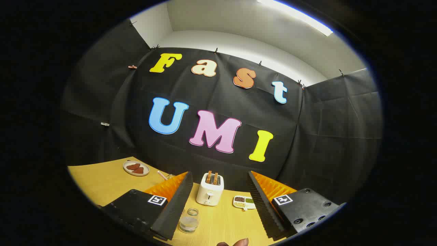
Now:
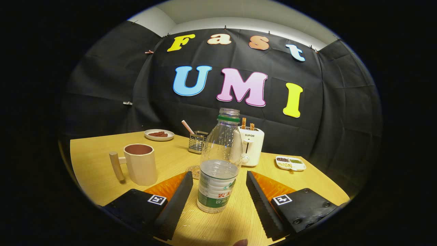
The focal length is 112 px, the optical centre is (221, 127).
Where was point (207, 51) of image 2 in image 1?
[187, 83]
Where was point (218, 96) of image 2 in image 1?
[191, 140]
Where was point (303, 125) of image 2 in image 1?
[266, 167]
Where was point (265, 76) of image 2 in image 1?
[239, 123]
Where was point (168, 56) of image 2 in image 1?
[148, 78]
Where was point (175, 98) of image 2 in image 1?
[150, 131]
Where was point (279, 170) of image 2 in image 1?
[234, 208]
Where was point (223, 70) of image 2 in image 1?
[199, 112]
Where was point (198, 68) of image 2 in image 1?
[175, 104]
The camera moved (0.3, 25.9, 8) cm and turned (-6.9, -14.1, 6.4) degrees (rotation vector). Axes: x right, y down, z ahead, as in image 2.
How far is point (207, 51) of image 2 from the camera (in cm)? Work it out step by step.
Match in image 1: (187, 83)
Lens distortion: too large to triangulate
Estimated depth ≈ 76.2 cm
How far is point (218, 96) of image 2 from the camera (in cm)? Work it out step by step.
Match in image 1: (191, 140)
Lens distortion: too large to triangulate
Estimated depth ≈ 75.9 cm
